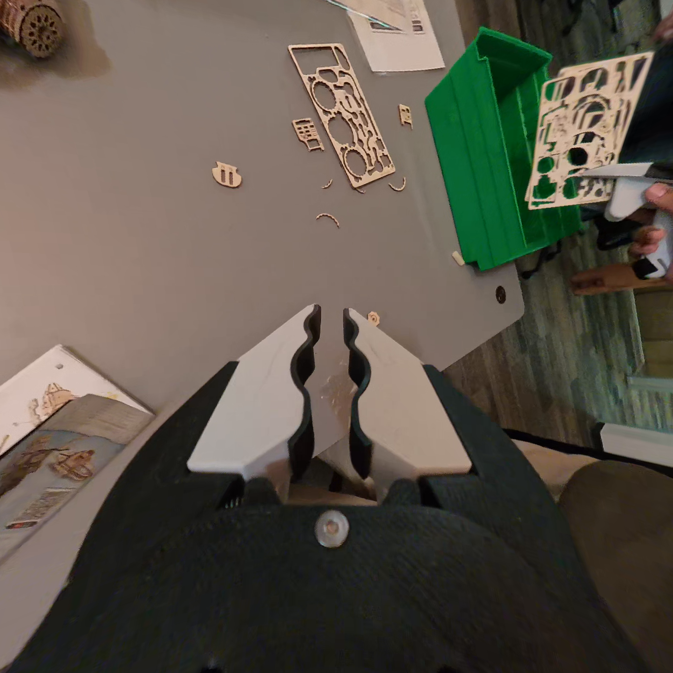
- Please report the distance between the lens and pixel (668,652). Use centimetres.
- Approx. 17.6 cm.
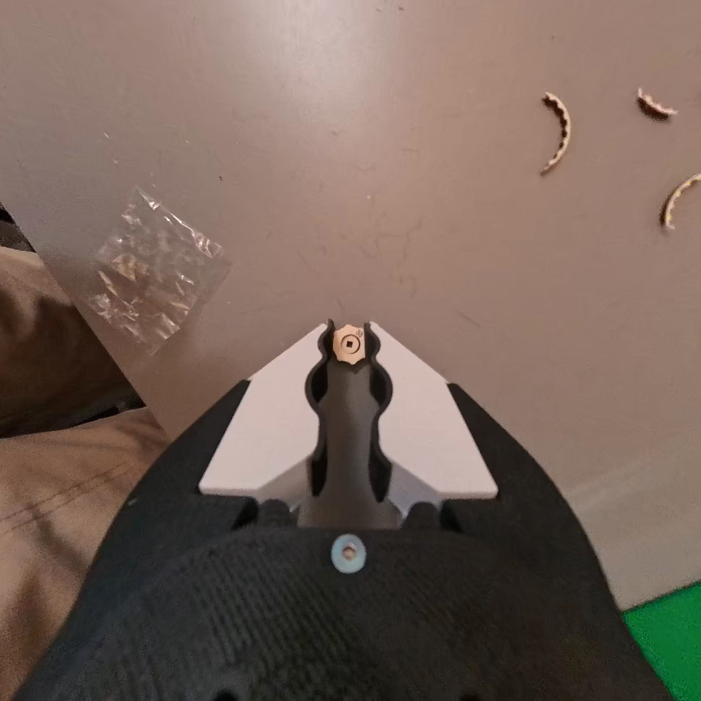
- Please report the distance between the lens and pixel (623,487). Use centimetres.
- Approx. 15.7 cm.
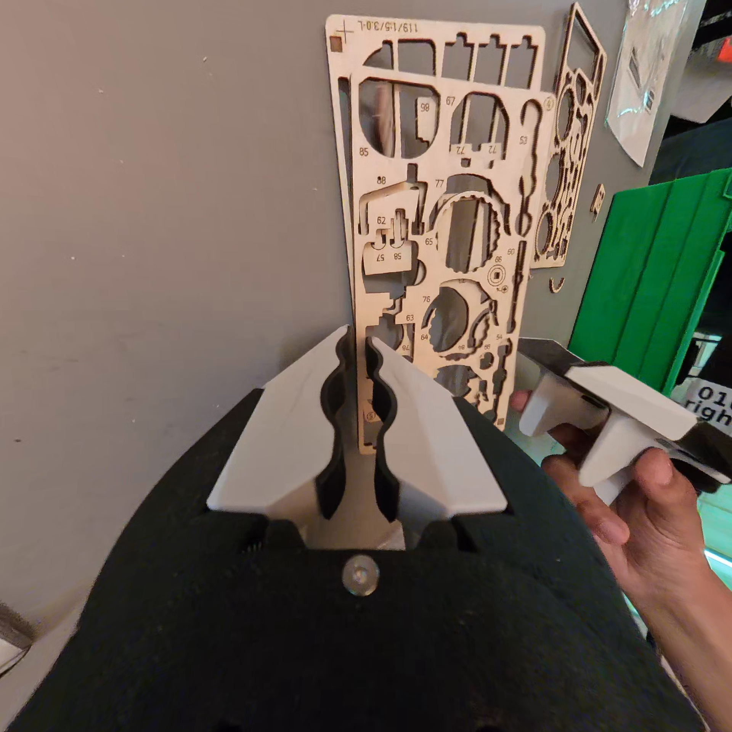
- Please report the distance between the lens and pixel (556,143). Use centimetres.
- Approx. 23.8 cm.
